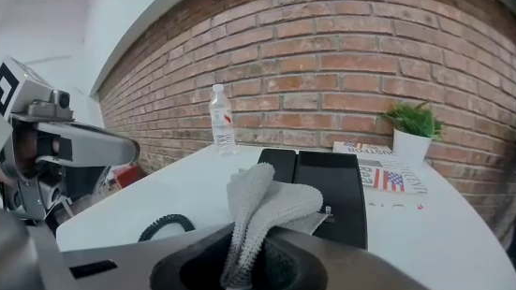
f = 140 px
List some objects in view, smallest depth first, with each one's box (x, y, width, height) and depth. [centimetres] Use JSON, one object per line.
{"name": "black coiled cable", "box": [138, 214, 57, 28], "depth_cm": 18.5}
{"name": "clear plastic bottle", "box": [209, 84, 27, 70], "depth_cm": 40.6}
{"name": "red box", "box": [113, 164, 30, 25], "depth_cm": 97.5}

